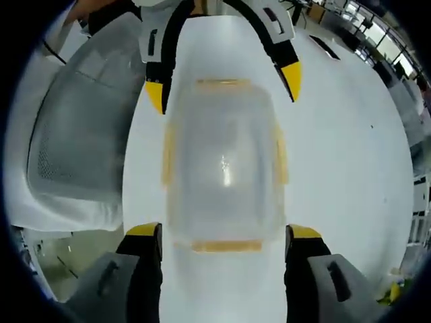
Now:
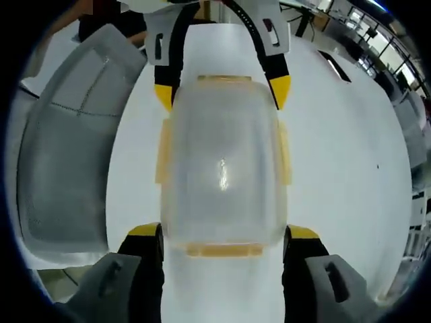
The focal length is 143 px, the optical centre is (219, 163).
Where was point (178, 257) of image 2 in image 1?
[199, 189]
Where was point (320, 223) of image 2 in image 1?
[327, 159]
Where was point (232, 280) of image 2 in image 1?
[255, 214]
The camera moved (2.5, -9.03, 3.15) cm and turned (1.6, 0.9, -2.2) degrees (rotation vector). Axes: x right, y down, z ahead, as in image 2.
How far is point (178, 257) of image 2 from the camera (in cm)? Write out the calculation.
Same point in image 1: (199, 189)
Lens distortion: too large to triangulate
Estimated depth: about 16.1 cm
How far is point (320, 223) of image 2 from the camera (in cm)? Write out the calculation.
Same point in image 1: (327, 159)
Lens distortion: too large to triangulate
Estimated depth: about 17.0 cm
